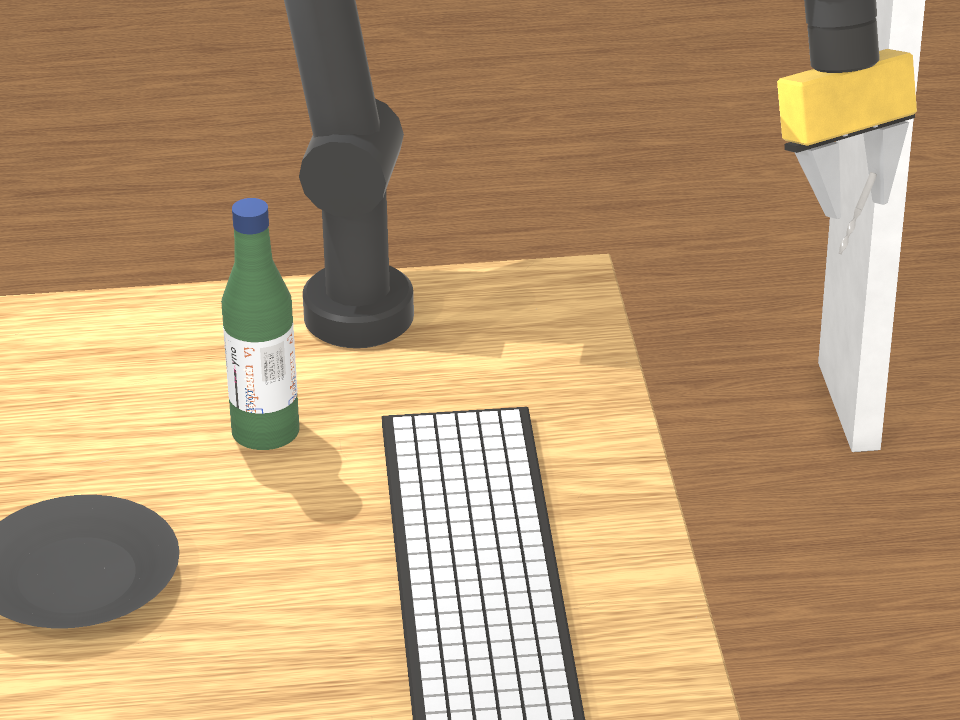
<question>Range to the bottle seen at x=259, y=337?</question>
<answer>2.23 m</answer>
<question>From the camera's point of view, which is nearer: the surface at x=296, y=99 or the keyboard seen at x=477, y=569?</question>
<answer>the keyboard seen at x=477, y=569</answer>
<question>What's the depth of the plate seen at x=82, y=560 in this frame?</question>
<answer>2.17 m</answer>
